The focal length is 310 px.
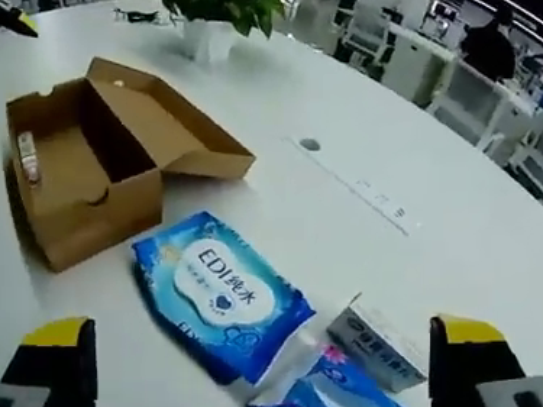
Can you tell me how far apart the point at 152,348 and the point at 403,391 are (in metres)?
0.278

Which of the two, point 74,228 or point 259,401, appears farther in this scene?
point 74,228

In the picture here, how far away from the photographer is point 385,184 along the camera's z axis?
0.547 m

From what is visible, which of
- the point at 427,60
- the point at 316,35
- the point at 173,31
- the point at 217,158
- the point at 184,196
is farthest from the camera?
the point at 316,35

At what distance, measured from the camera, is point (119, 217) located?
30.7cm

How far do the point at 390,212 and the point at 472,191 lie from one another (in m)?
0.319

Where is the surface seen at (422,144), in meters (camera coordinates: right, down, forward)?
(0.397, -0.152, 0.724)

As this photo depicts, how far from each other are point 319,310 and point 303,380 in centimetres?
11.5

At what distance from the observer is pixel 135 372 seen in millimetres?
240

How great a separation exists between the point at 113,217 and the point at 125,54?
688 mm

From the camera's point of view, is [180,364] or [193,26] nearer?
[180,364]

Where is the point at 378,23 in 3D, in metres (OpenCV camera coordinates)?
(1.156, -1.889, 2.692)

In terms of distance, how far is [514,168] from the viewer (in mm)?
1869

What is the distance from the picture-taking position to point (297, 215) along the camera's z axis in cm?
44.1

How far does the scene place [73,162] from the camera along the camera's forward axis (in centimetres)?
40.5

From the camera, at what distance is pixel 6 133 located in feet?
1.348

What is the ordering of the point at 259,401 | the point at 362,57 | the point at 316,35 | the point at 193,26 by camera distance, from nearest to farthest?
the point at 259,401 < the point at 193,26 < the point at 362,57 < the point at 316,35

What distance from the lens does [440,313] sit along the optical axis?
14.40 inches

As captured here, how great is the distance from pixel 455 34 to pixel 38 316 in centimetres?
595.9

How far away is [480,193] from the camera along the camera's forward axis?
2.081ft

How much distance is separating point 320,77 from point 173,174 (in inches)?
25.45

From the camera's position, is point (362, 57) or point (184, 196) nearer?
point (184, 196)

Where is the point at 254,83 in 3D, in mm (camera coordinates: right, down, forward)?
(-44, -310, 744)
